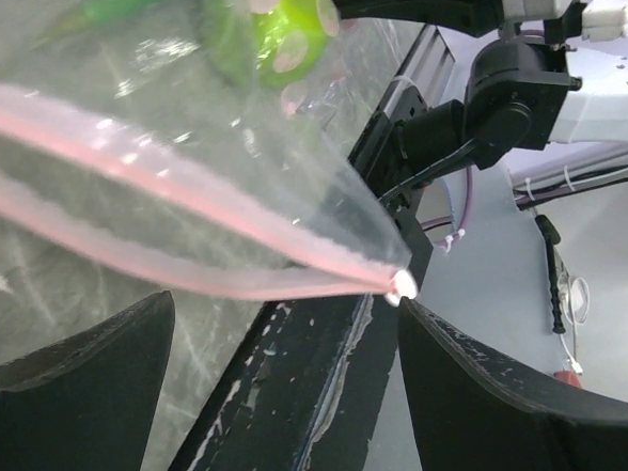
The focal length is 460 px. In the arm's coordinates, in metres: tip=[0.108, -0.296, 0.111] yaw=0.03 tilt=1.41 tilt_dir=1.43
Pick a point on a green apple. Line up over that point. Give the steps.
Green apple: pixel (269, 30)
Going straight down, the gripper lands at: (134, 352)
Gap right in the picture: about 0.019 m
Gap up in the picture: about 0.179 m
Picture right, in the arm's axes = (cos(yaw), sin(yaw)) = (cos(0.03), sin(0.03)) = (1.000, 0.030)
Picture up, in the arm's axes = (-sin(yaw), cos(yaw)) = (-0.030, 1.000)
Move = gap right * picture right + gap up * picture up = 0.019 * (1.000, 0.030) + 0.179 * (-0.030, 1.000) = (0.014, 0.180) m
Target = tip + move = (0.108, -0.296) + (0.014, 0.180) = (0.122, -0.116) m
Length of the move = sqrt(0.014^2 + 0.180^2) = 0.181 m
Lined up already (within 0.02 m)? 0.181 >= 0.02, so no
